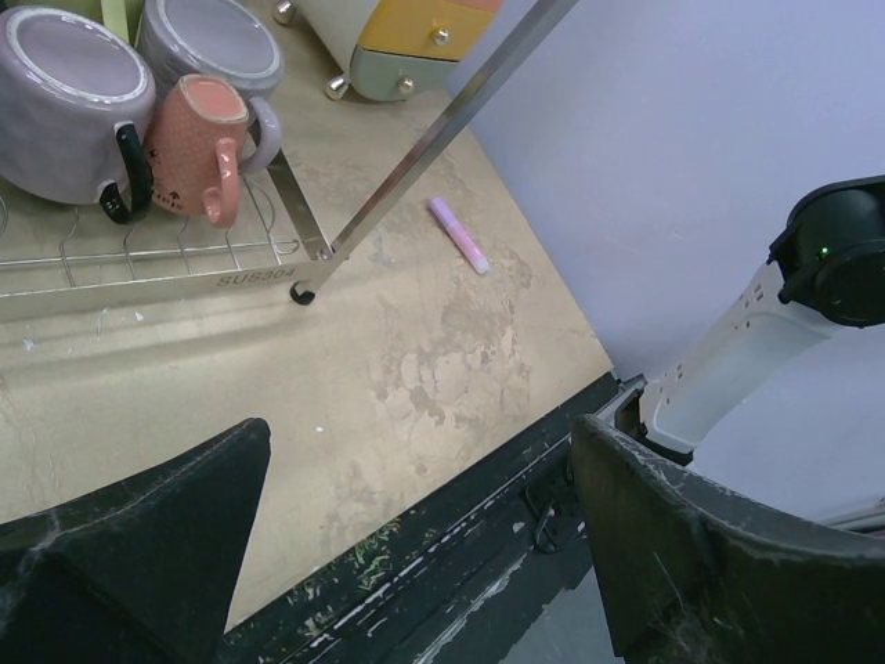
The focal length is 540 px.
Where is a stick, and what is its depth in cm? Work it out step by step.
Location: (457, 233)
Edges: (432, 199), (486, 271)
Size in pixels = √((486 - 432)² + (271 - 199)²) = 90 px
Real size ≈ 11.8 cm
Depth = focal length × real size / size in pixels = 540 × 11.8 / 90 = 70.8 cm
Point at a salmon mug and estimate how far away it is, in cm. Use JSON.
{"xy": [195, 139], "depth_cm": 36.5}
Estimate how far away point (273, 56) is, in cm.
43.4
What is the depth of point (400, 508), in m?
0.476
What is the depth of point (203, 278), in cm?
43.0
